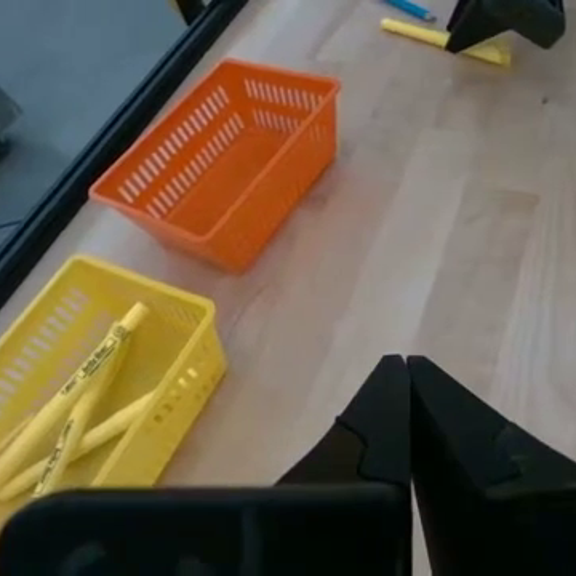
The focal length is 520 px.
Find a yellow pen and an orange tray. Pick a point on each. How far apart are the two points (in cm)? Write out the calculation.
Yellow pen: at (2, 469), depth ≈ 28.0 cm
Orange tray: at (213, 176), depth ≈ 40.3 cm
Offset across the image ≈ 20.4 cm
Depth offset = 40.3 - 28.0 = 12.3 cm
Distance = √(offset across the image² + depth offset²) = √(20.4² + 12.3²) = 23.8 cm
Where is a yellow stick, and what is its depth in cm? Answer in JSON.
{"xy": [490, 50], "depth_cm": 42.0}
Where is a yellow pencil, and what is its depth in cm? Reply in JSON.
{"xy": [74, 429], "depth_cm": 28.4}
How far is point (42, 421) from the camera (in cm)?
28.4
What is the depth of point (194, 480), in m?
0.28
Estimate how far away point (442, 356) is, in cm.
29.0
